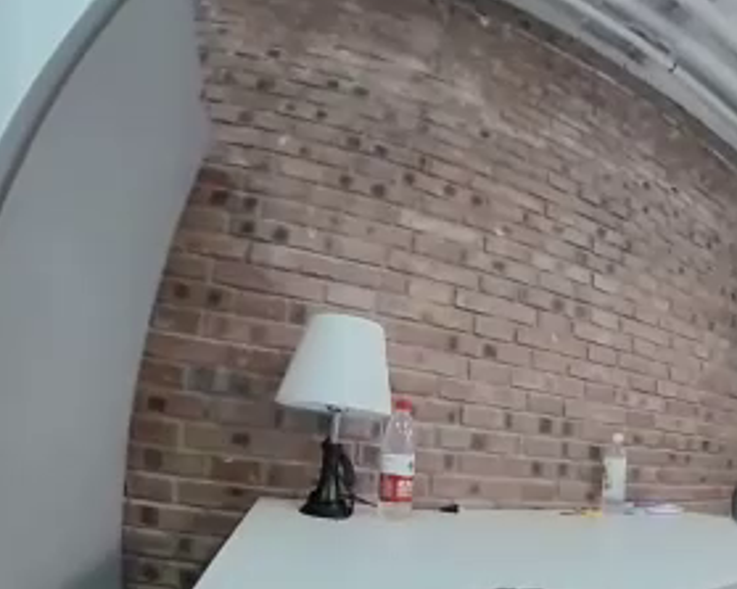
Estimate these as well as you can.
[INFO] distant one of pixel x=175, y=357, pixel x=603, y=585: pixel x=175, y=357
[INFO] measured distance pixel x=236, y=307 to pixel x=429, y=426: 49.7 cm
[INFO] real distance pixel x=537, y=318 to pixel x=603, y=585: 75.7 cm
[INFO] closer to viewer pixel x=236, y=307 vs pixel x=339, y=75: pixel x=236, y=307
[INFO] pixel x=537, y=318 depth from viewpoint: 99.6 cm
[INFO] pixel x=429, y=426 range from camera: 87.2 cm
